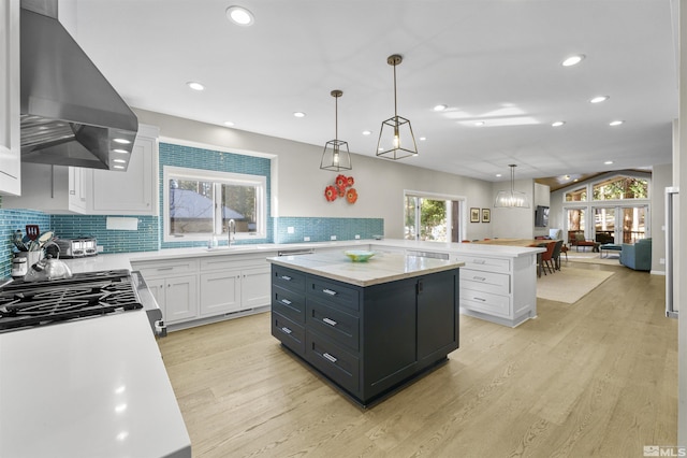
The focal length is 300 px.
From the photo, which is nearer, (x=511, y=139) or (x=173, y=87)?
(x=173, y=87)

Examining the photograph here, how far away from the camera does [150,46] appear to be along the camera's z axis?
2297 mm

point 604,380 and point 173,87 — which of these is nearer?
point 604,380

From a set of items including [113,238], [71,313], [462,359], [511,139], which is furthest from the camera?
[511,139]

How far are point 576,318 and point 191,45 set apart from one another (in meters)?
5.06

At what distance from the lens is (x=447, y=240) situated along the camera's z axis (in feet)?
27.2

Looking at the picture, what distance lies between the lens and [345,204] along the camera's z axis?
5590 millimetres

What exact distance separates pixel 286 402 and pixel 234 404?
35 centimetres

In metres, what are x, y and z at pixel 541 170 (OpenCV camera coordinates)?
(5.10, -1.51, 7.67)

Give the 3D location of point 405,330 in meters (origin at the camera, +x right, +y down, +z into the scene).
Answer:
(0.46, 0.75, 2.21)

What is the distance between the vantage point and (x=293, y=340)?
8.73 feet

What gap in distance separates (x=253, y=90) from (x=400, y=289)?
2465mm

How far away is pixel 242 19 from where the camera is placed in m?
1.99

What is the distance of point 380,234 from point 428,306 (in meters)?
3.86

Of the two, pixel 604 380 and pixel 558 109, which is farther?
pixel 558 109

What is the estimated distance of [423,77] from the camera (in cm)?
279

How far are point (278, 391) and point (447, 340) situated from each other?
1.46 m

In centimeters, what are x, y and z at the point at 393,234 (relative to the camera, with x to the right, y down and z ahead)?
(108, 13, 645)

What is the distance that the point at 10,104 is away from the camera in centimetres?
81

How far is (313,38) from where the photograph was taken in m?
2.20

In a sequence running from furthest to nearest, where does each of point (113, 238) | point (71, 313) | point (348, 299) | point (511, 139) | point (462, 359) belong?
point (511, 139) > point (113, 238) > point (462, 359) > point (348, 299) > point (71, 313)

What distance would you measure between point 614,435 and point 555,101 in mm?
3176

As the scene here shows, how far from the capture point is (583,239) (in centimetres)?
1160
